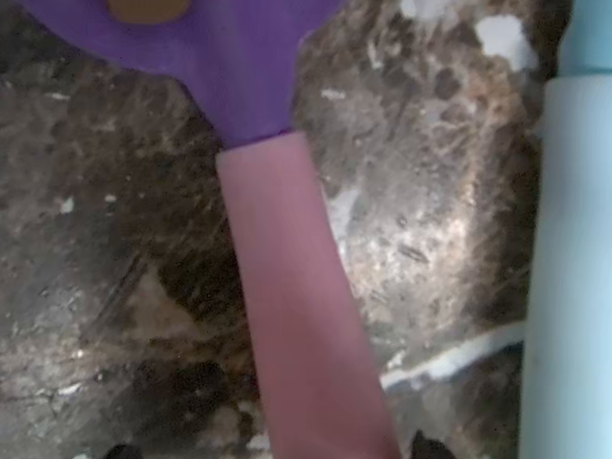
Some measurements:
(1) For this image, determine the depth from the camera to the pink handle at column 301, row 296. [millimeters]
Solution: 88 millimeters.
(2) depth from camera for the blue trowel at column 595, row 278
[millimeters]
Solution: 101 millimeters.
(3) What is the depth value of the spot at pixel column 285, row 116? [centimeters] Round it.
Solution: 9 centimeters.
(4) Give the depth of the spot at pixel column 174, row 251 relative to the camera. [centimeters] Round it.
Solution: 11 centimeters.
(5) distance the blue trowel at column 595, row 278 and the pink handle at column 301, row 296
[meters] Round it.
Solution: 0.05 meters.
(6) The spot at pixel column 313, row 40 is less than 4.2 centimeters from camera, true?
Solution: Nope.
